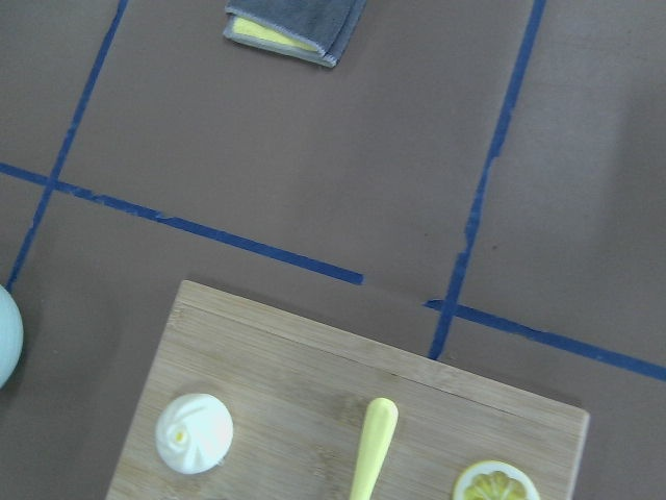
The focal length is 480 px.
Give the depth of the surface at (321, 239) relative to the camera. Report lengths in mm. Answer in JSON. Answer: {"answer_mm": 414}
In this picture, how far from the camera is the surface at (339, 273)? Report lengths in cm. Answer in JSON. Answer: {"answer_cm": 40.6}
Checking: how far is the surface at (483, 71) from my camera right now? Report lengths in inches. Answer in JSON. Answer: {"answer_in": 16.3}
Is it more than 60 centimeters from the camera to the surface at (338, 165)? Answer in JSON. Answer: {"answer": false}
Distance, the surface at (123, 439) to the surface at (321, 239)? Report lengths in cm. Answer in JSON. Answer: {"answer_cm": 24.2}
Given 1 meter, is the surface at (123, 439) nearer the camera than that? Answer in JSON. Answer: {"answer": true}
